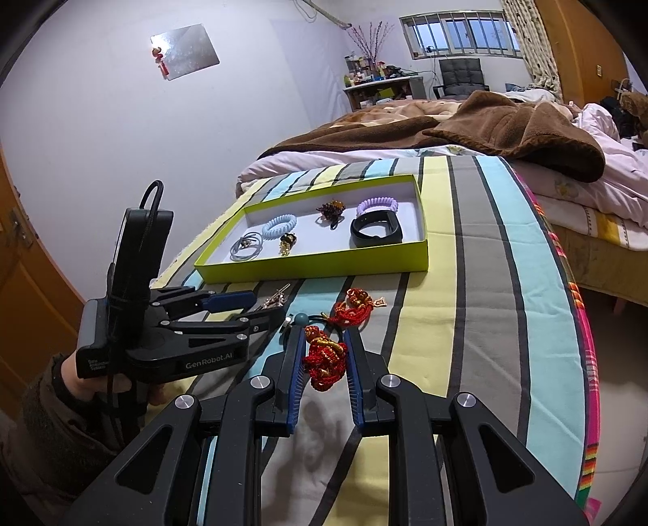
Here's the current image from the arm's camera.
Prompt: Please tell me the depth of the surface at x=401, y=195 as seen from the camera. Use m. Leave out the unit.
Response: 0.312

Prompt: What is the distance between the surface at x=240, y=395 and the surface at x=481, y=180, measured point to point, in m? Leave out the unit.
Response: 0.390

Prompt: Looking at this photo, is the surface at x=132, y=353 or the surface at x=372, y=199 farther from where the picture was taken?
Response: surface at x=372, y=199

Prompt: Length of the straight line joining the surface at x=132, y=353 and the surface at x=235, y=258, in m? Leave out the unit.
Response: 0.239

